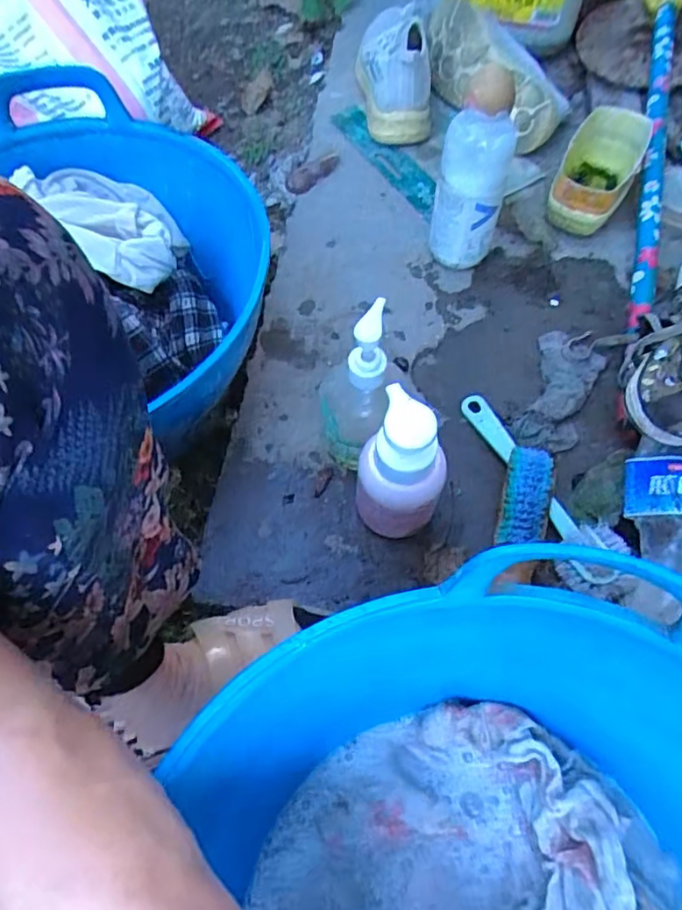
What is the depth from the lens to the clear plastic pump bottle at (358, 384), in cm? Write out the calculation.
Opposite edges: (364, 315), (355, 471)
True size parallel to the image plane ~ 12.7 cm
Size in pixels = sqrt((364 - 355)**2 + (471 - 315)**2) = 156 px
Focal length ~ 610 px
Depth = focal length * true size / size in pixels = 610 * 12.7 / 156 = 49.7 cm
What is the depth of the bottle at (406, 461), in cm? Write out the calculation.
Opposite edges: (427, 406), (377, 535)
True size parallel to the image plane ~ 10.8 cm
Size in pixels = sqrt((427 - 377)**2 + (535 - 406)**2) = 138 px
Depth = focal length * true size / size in pixels = 610 * 10.8 / 138 = 47.7 cm
